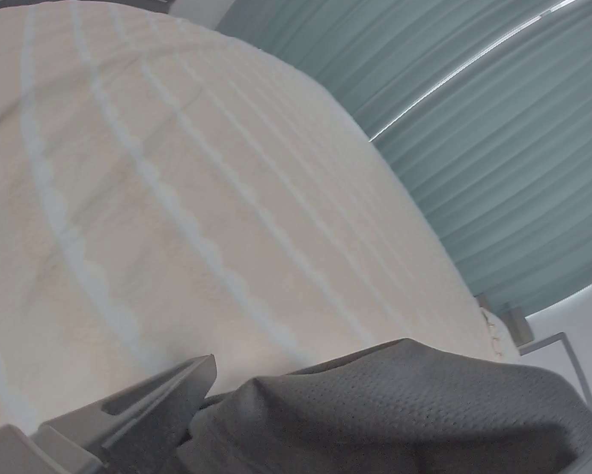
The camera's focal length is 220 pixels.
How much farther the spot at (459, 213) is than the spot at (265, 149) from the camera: 0.869 m.
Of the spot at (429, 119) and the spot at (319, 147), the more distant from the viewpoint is the spot at (429, 119).
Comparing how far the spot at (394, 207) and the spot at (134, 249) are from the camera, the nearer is the spot at (134, 249).
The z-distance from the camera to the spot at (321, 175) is 0.366 m.
